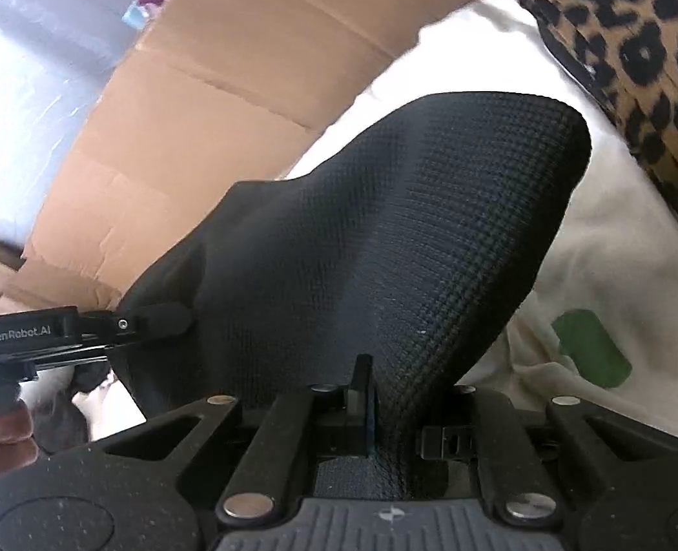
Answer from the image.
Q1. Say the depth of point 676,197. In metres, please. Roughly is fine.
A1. 0.16 metres

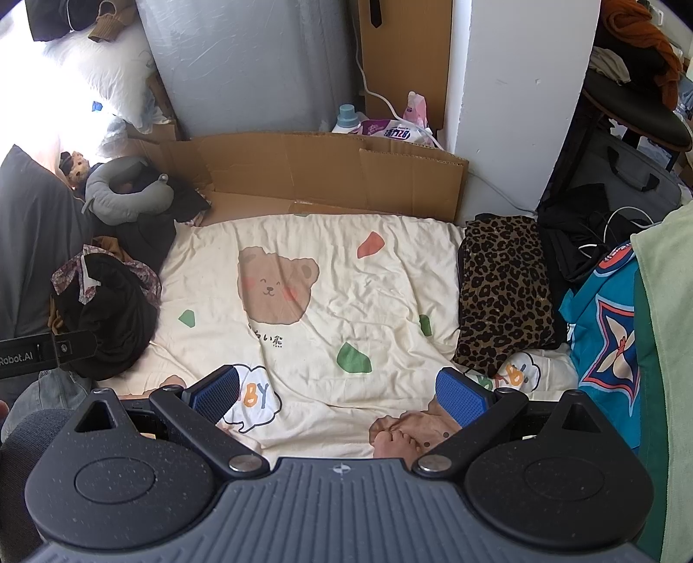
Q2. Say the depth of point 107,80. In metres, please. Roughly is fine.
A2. 0.54 metres

